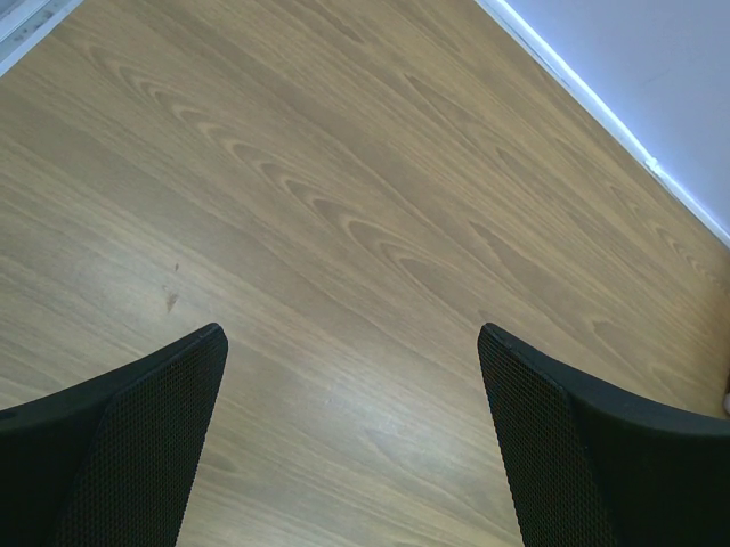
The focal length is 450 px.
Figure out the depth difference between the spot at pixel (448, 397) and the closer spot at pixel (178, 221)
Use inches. 2.8
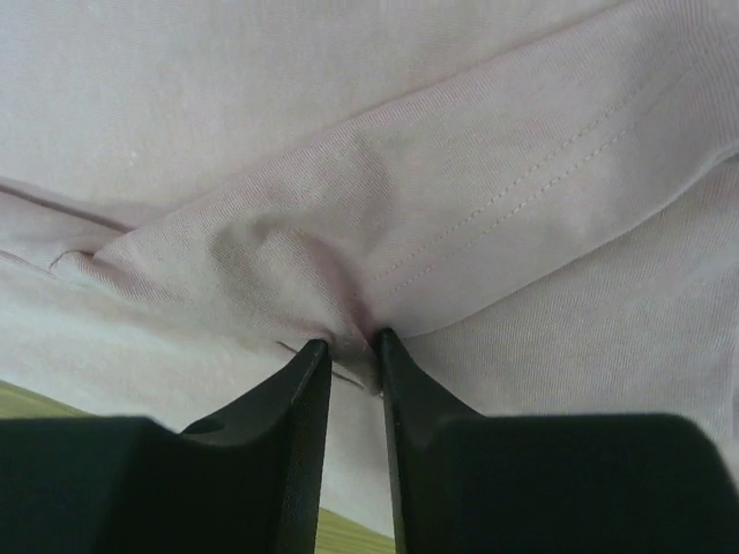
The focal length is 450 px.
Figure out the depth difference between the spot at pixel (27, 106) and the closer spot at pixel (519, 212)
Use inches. 1.4
